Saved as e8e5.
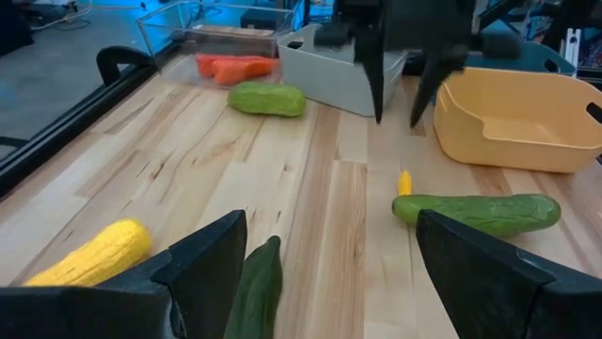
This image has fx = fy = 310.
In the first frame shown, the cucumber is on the right.
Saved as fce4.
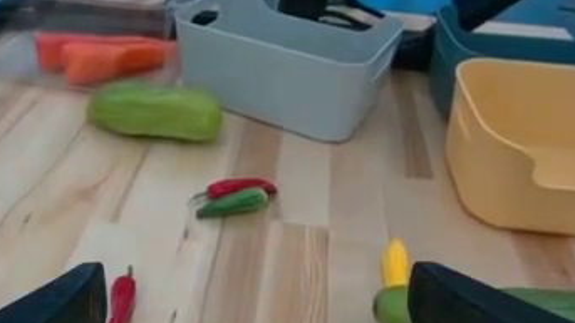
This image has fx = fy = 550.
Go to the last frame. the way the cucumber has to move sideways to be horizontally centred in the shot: right.
